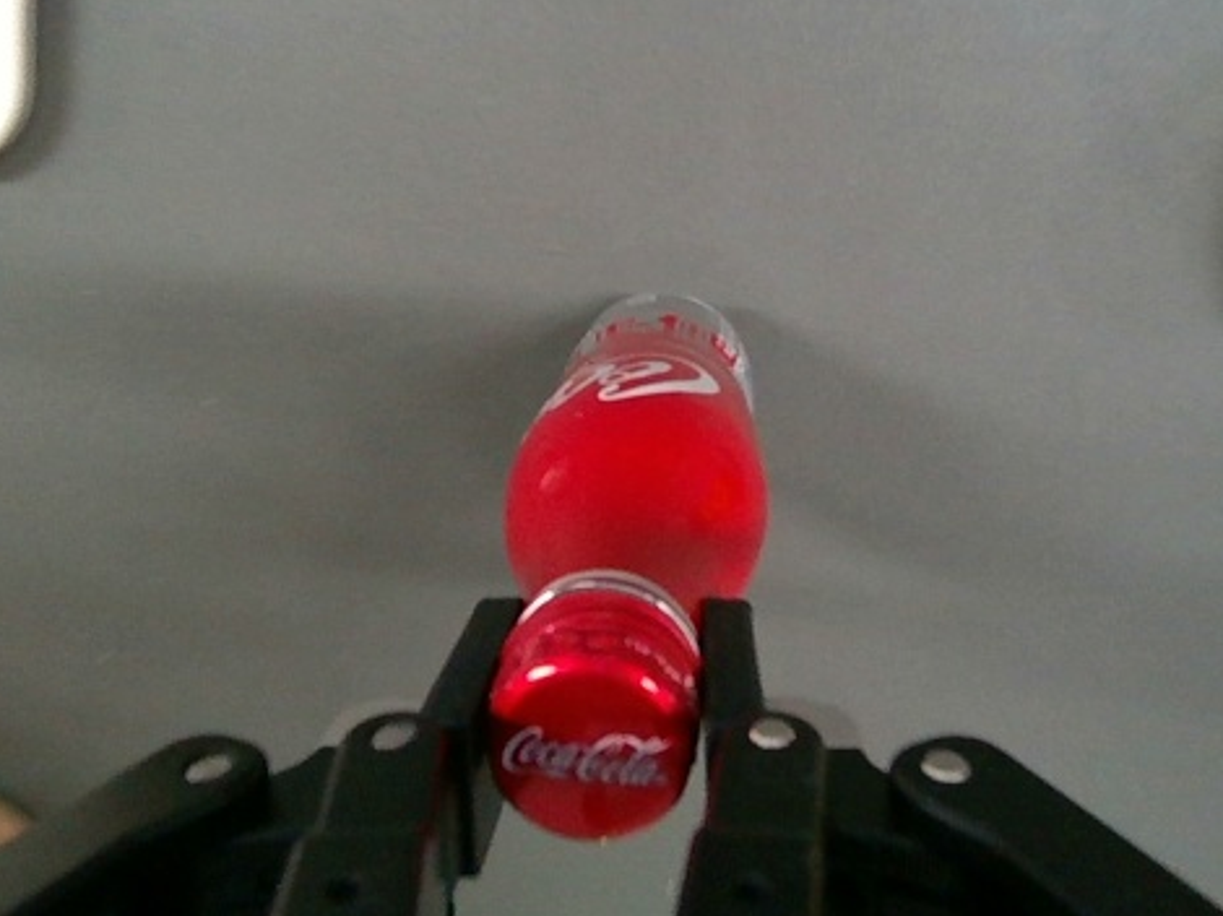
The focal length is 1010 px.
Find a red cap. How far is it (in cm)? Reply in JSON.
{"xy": [599, 670], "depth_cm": 11.8}
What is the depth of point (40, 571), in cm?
36.4
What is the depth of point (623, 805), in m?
0.120
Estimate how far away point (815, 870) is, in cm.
8.0
